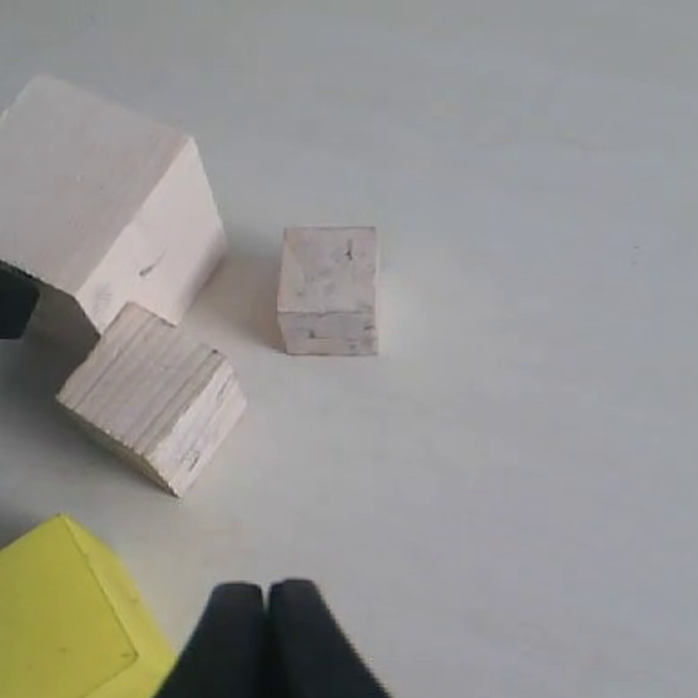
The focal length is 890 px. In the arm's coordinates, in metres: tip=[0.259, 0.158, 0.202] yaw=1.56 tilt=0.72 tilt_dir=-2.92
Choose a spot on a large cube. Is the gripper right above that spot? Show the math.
Large cube: pixel (86, 207)
Spot straight below the gripper: (363, 691)
Error right in the image ≈ -0.095 m
Error up in the image ≈ 0.172 m
Image right, in the arm's axes = (cos(yaw), sin(yaw)) = (cos(1.56), sin(1.56)) = (0.011, 1.000)
Image up, in the arm's axes = (-sin(yaw), cos(yaw)) = (-1.000, 0.011)
Move = error right * image right + error up * image up = -0.095 * (0.011, 1.000) + 0.172 * (-1.000, 0.011) = (-0.173, -0.093) m
Goal = tip + move = (0.259, 0.158) + (-0.173, -0.093) = (0.086, 0.065) m
Length of the move = sqrt((-0.173)^2 + (-0.093)^2) = 0.196 m
Lined up (within 0.02 m)? 0.196 >= 0.02, so no
